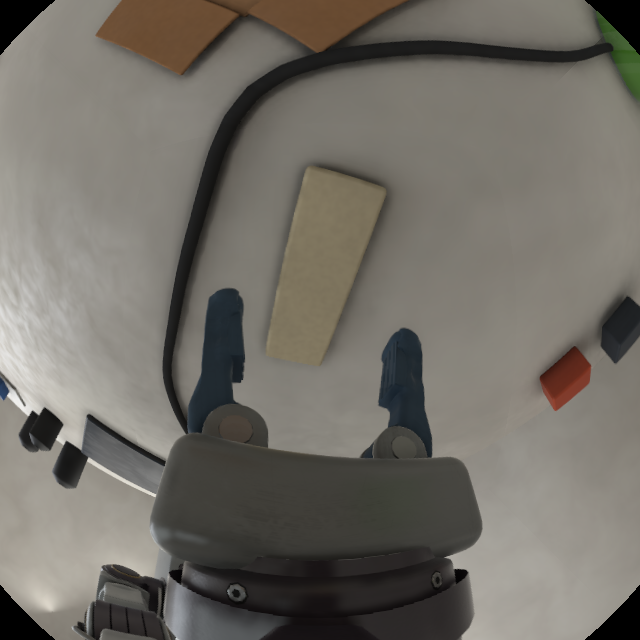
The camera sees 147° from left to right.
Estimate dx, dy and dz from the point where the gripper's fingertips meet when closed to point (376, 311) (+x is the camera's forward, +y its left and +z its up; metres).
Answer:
(0.053, -0.041, 0.009)

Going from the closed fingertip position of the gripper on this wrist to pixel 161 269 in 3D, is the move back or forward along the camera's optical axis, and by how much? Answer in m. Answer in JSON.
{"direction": "forward", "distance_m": 0.031}

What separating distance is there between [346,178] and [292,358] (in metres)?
0.133

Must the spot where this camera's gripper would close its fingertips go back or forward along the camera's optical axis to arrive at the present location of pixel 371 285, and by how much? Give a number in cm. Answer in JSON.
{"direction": "forward", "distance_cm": 4.1}

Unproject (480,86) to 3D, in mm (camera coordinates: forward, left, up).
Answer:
(80, -96, 140)

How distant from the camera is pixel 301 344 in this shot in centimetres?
18.3

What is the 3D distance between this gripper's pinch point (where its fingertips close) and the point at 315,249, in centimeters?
4.7

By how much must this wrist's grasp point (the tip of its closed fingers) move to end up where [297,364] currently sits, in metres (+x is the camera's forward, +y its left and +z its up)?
(0.084, 0.018, -0.034)

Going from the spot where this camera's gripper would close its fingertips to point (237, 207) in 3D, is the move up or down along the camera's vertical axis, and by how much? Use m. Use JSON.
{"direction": "up", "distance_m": 0.069}

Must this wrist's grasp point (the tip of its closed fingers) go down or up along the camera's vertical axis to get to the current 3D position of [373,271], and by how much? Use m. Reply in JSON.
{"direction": "up", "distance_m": 0.034}

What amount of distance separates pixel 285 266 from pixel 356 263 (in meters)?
0.043

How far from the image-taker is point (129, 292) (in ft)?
0.537

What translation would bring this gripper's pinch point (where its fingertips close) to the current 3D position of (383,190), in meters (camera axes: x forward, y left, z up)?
(-0.003, -0.035, 0.073)

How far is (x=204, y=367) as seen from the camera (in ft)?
0.246

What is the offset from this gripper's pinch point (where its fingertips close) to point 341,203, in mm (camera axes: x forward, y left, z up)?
(2, -13, 66)

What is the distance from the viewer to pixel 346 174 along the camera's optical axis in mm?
122

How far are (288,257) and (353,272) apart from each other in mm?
40

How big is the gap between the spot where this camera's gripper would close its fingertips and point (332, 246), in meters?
0.049

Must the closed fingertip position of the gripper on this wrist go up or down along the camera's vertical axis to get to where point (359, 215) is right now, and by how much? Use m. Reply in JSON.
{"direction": "up", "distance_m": 0.061}

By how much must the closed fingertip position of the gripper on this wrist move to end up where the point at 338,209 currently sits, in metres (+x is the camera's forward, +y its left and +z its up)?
(0.004, -0.011, 0.063)
